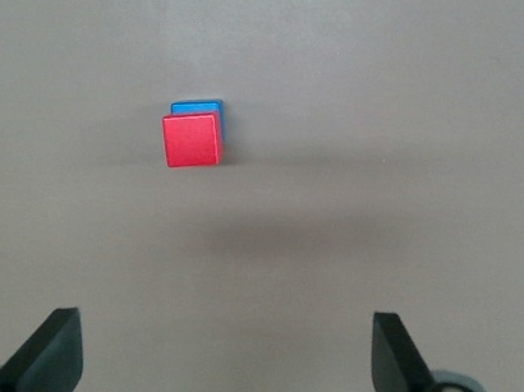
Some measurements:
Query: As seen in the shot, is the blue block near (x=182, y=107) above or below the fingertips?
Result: The blue block near (x=182, y=107) appears above the fingertips in the shot.
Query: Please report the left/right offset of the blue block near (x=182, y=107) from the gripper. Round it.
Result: It comes to 7 centimeters left.
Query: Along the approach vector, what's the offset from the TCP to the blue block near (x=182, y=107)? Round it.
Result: 36 centimeters in the pointing direction.
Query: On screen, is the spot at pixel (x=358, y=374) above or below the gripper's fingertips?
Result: The spot at pixel (x=358, y=374) appears below the gripper's fingertips in the photo.
